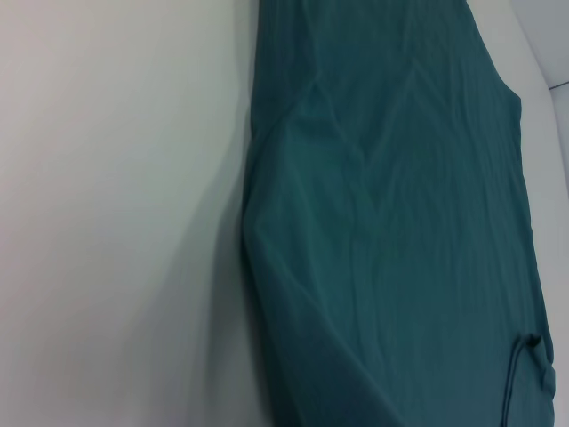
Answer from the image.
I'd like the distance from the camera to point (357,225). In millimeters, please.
314 millimetres.

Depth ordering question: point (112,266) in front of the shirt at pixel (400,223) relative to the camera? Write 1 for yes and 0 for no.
1

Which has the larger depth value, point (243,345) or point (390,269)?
Point (390,269).

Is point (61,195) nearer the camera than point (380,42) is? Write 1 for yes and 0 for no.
1

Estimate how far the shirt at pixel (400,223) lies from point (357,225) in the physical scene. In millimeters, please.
64 millimetres.

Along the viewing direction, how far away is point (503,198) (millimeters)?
606 millimetres.

